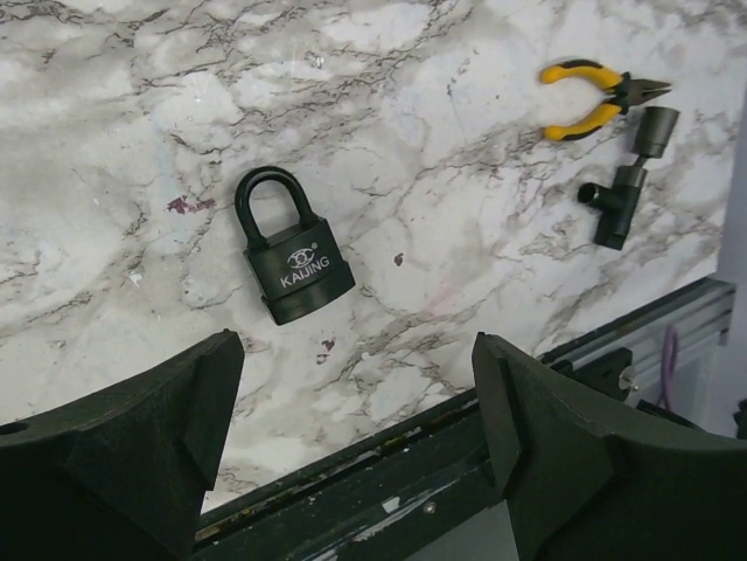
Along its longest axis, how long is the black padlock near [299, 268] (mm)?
87 mm

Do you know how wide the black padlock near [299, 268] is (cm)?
5.1 cm

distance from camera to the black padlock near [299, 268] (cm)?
27.0 cm

